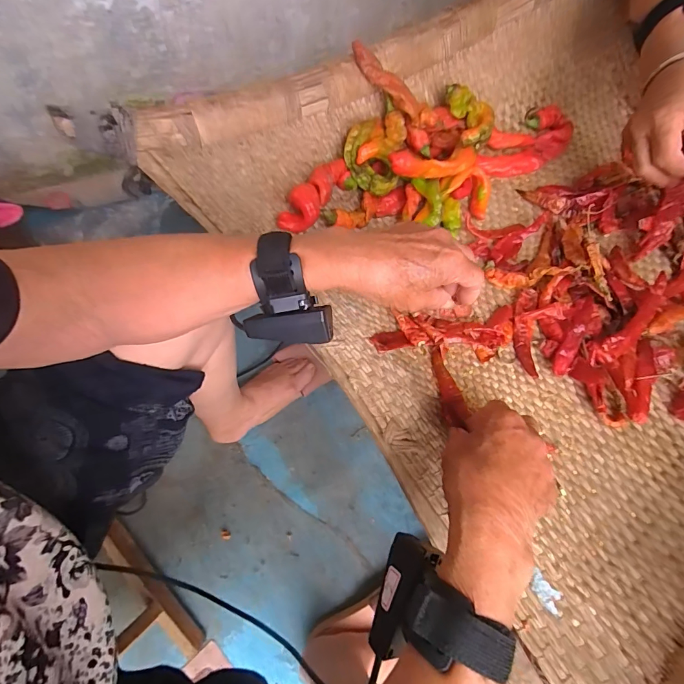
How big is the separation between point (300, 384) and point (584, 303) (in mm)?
459

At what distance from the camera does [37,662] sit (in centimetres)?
23.4

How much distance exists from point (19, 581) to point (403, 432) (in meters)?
0.284

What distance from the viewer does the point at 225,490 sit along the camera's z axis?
680 mm

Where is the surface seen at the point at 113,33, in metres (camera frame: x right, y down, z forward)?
(-0.367, -0.494, 0.623)

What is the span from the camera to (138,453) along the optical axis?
0.367 m

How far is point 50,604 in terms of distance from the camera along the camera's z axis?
0.867 ft

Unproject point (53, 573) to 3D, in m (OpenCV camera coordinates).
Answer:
(-0.200, 0.160, 0.269)

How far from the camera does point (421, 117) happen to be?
43.3 cm

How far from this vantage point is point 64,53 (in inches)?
23.74

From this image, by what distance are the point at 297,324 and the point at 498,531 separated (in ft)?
0.648

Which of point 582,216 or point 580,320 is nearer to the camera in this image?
point 580,320

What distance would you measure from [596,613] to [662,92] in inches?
17.84

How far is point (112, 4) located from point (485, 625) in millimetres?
875

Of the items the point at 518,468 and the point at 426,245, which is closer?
the point at 518,468

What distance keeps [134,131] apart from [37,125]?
456 mm

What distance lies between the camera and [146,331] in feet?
0.919

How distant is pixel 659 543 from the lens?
32.2 centimetres

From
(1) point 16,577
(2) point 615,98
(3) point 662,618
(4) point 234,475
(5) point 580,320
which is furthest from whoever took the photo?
(4) point 234,475

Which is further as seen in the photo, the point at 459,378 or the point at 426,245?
the point at 459,378

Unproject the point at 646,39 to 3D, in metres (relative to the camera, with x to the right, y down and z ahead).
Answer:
(0.307, -0.305, 0.391)

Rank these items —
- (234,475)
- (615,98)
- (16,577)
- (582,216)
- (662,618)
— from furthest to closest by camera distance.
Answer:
(234,475) > (615,98) > (582,216) > (662,618) > (16,577)

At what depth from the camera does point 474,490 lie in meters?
0.239
